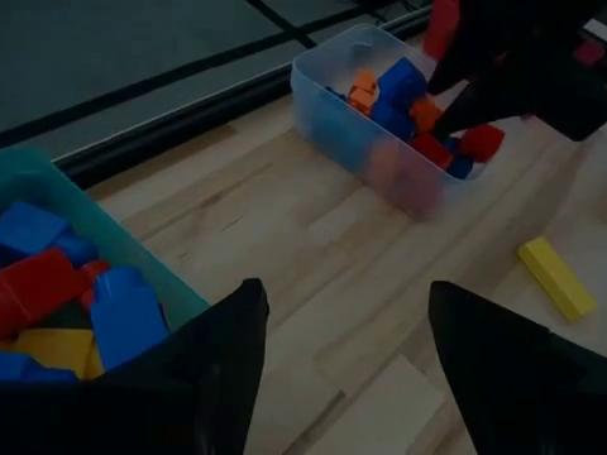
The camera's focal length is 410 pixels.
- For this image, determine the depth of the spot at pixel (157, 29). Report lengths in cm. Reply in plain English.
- Relative to the camera, the spot at pixel (157, 29) sits at a depth of 189.6 cm.
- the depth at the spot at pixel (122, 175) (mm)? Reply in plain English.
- Looking through the camera, the spot at pixel (122, 175) is about 335 mm away.
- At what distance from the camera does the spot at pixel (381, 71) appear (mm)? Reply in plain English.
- The range from the camera to the spot at pixel (381, 71) is 429 mm.
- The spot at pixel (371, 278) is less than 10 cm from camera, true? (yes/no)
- No.
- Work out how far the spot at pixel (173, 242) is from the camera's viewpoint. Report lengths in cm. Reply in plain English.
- Seen from the camera, the spot at pixel (173, 242) lies at a depth of 30.8 cm.
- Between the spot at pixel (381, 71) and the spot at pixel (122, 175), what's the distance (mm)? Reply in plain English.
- The distance separating the spot at pixel (381, 71) and the spot at pixel (122, 175) is roughly 276 mm.
